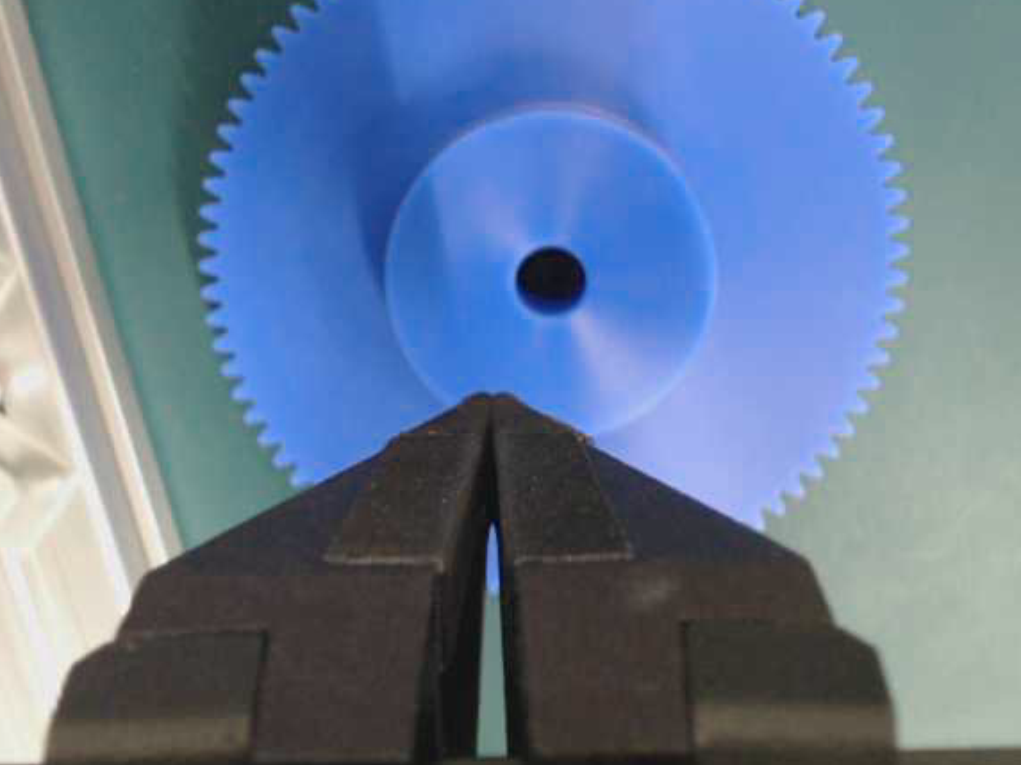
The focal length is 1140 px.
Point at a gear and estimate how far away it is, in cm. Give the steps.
Position in the image: (561, 234)
Edges: (207, 190), (906, 252)
Span in pixels = √((906 − 207)² + (252 − 190)²) = 702 px
Real span ≈ 12.8 cm
Distance = focal length × real span ÷ span in pixels = 1140 × 12.8 ÷ 702 = 20.8 cm
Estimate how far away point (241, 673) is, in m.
0.087
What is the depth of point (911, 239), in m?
0.221
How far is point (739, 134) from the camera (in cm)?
20.3
